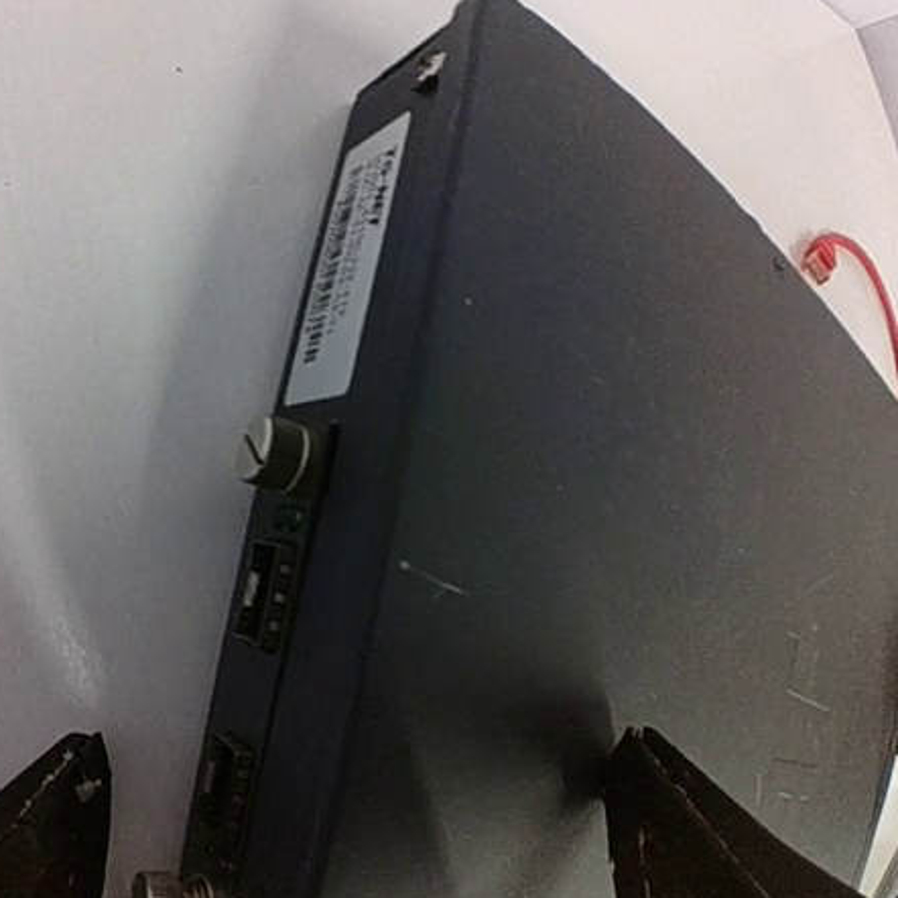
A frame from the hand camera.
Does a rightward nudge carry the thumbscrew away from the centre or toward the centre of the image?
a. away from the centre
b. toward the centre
b
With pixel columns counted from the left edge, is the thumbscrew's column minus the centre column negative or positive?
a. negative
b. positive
a
